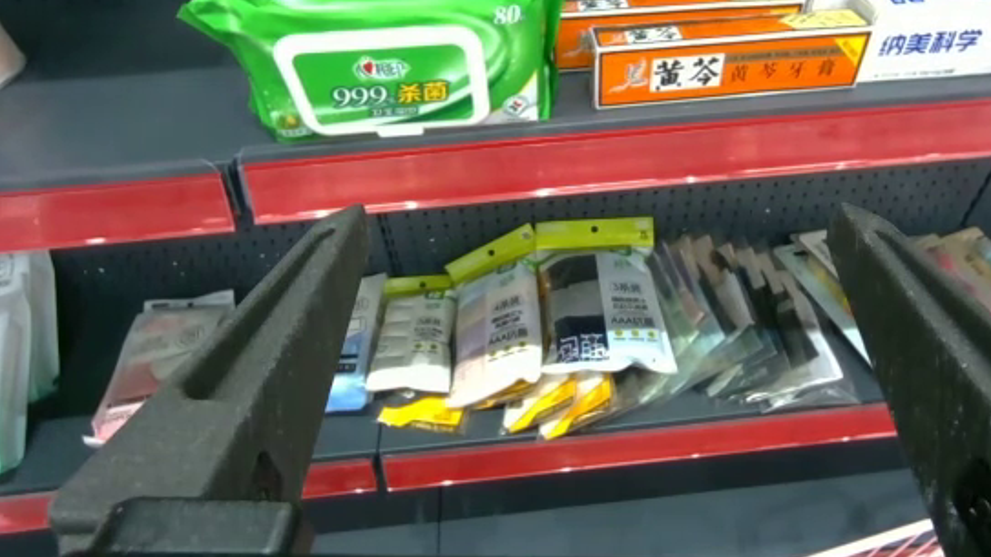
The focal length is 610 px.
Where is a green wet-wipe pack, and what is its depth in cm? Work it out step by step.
Location: (391, 44)
Edges: (240, 61), (557, 24)
Size in pixels = √((557 - 240)² + (61 - 24)²) = 319 px
True size ≈ 18.7 cm
Depth = focal length · true size / size in pixels = 610 · 18.7 / 319 = 35.8 cm
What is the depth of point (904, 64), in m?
0.43
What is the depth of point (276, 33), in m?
0.33
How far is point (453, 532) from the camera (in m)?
0.98
